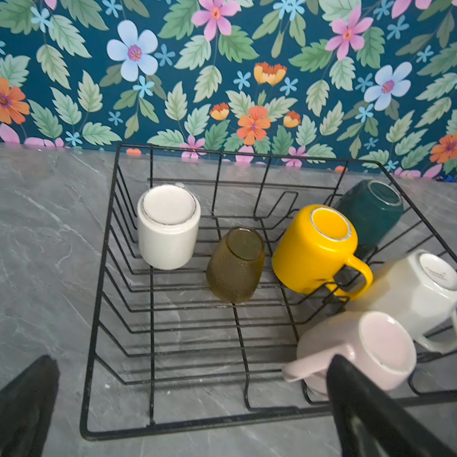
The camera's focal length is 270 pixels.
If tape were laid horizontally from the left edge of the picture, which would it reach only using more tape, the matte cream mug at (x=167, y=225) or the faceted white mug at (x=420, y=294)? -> The faceted white mug
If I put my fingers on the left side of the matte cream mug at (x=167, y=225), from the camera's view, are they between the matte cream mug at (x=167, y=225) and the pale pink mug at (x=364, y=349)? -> No
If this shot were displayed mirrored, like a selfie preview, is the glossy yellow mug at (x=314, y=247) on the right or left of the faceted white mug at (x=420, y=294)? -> Right
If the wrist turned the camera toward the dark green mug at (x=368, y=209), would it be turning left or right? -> Right
